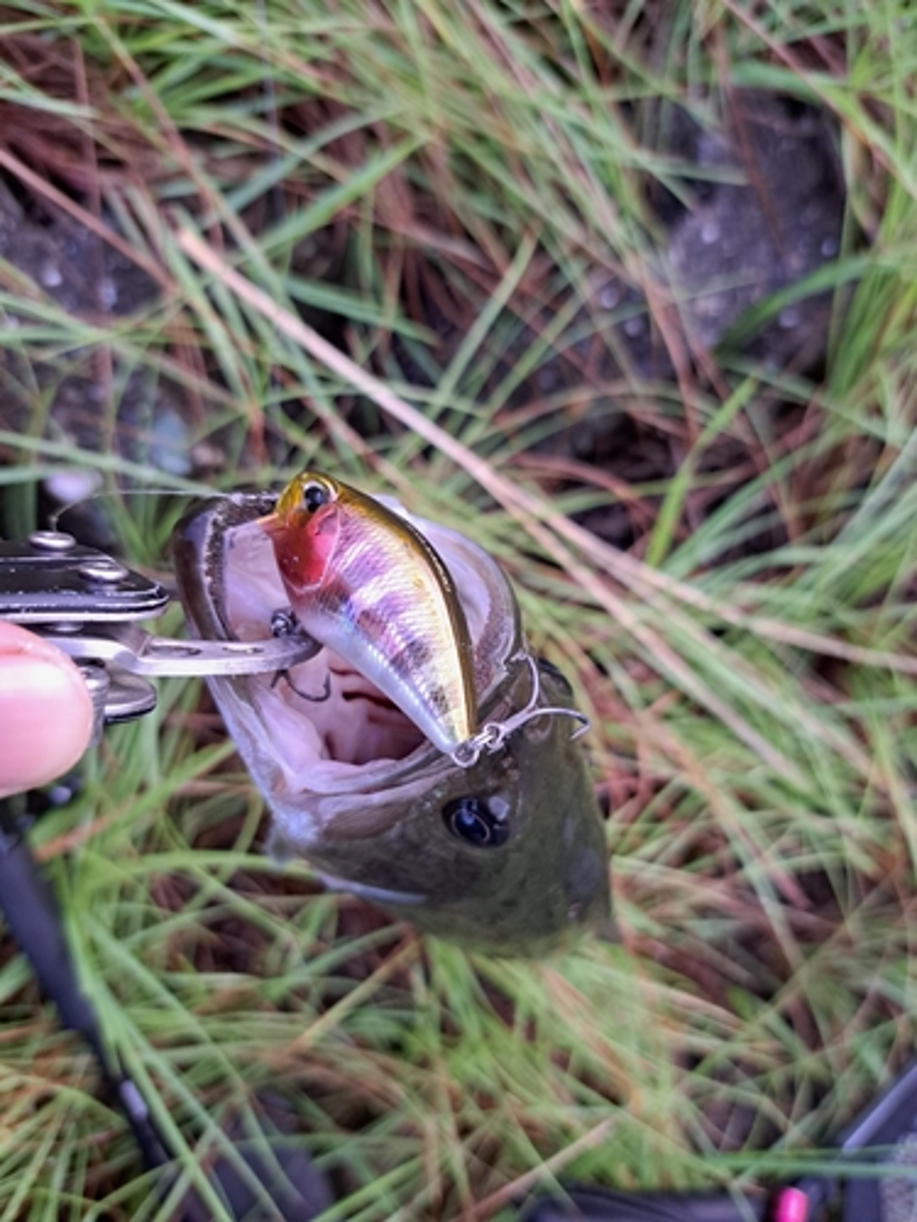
Can you measure the treble hook at x=514, y=722 to the fishing lure at x=385, y=609? Tell me briefly. Roughly 2.8 centimetres in a straight line.
How far apart, point to point, are point x=321, y=531 and point x=111, y=74? Tell me briefly. approx 13.1 centimetres
Next: point x=321, y=531 or point x=191, y=84, which is closer to the camera? Answer in a sentence. That's point x=321, y=531.
depth check: point x=111, y=74 vs the treble hook at x=514, y=722, which is farther
Answer in a sentence. The farther one is point x=111, y=74.
